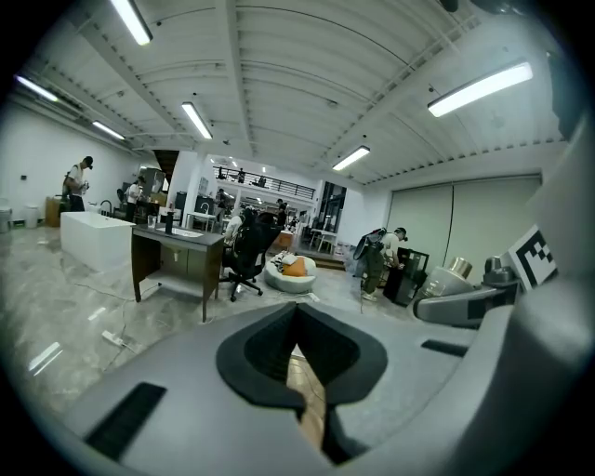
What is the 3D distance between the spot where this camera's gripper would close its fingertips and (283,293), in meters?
2.018

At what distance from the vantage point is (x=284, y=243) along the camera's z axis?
379.2 cm

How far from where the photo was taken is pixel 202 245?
94.2 cm

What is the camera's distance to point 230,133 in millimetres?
2709

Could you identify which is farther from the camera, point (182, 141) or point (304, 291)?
point (182, 141)

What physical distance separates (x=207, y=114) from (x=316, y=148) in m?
2.462

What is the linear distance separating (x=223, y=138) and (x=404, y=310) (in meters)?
5.422

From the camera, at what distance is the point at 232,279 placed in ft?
5.651

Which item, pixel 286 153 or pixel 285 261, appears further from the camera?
pixel 286 153

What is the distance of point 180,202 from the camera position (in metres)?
3.418

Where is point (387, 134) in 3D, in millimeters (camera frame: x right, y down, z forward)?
(1566, -1682, 1836)

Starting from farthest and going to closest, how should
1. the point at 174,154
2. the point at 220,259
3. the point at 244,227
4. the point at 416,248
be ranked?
the point at 174,154
the point at 416,248
the point at 244,227
the point at 220,259

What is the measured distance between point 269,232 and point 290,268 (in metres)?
0.851

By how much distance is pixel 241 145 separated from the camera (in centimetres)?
325.9

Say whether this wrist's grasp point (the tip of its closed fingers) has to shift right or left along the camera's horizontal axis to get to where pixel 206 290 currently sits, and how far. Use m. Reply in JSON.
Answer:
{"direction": "left", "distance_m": 0.768}

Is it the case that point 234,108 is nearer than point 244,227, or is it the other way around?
point 244,227

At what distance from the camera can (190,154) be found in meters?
3.380

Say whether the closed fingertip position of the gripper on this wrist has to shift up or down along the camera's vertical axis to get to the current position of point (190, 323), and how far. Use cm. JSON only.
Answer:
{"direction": "down", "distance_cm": 73.3}

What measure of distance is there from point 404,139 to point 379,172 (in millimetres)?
1511

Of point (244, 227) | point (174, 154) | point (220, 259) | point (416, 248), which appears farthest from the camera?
point (174, 154)

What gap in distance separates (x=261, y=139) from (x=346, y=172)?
8.337 ft

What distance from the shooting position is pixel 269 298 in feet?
5.582

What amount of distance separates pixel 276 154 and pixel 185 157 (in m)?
2.872

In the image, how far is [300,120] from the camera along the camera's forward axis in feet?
6.863

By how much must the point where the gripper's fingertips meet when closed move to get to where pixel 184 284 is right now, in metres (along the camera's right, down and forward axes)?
(-1.113, 0.470, 1.020)

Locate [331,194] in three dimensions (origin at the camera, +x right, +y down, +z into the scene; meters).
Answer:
(1.309, -1.383, 4.902)

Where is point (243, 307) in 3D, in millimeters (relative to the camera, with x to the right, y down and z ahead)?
(-580, 830, 1390)
